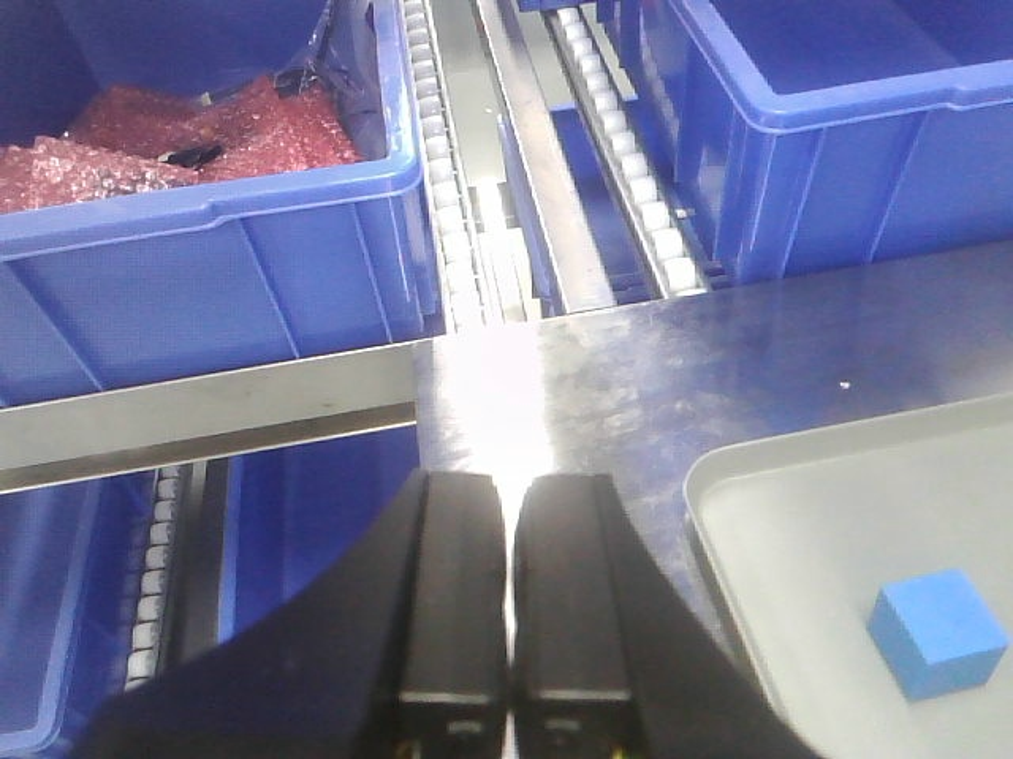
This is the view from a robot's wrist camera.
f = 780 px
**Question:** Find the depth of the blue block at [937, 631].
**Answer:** 30.5 centimeters.

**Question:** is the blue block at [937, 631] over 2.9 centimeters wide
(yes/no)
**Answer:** Yes.

